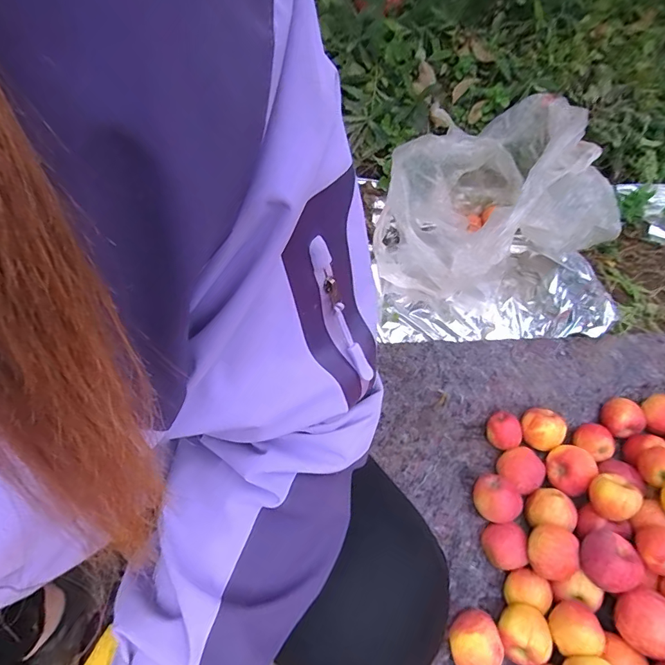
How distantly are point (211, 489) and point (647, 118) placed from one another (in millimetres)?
1334

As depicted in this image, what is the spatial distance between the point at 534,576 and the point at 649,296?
0.692 meters

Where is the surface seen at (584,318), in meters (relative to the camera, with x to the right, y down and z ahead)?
(0.529, -0.030, 0.924)

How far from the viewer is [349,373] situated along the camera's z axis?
25.7 centimetres

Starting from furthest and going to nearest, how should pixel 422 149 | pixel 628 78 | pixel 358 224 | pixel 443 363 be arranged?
pixel 628 78 > pixel 422 149 > pixel 443 363 > pixel 358 224

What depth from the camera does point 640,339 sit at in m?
0.937

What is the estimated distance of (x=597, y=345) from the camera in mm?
930

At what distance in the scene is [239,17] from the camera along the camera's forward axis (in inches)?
4.75

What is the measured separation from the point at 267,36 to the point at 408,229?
0.907m

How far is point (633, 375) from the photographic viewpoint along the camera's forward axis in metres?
0.900

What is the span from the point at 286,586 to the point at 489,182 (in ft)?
3.700

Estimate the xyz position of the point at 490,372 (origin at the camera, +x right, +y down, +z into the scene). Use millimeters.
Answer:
(321, 81, 898)

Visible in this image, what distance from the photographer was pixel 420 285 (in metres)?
1.011

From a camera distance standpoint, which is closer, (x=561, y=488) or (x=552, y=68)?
(x=561, y=488)

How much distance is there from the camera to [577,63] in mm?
1215

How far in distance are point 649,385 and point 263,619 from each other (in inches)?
36.48

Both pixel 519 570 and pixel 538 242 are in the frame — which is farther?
pixel 538 242

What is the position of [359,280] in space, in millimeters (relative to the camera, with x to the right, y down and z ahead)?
(15, -29, 244)

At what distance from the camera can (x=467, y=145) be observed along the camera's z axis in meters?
1.014

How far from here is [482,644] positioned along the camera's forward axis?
2.072 feet

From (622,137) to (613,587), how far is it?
3.379 ft

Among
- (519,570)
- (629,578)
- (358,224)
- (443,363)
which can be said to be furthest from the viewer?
(443,363)

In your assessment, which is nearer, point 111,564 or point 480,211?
point 111,564
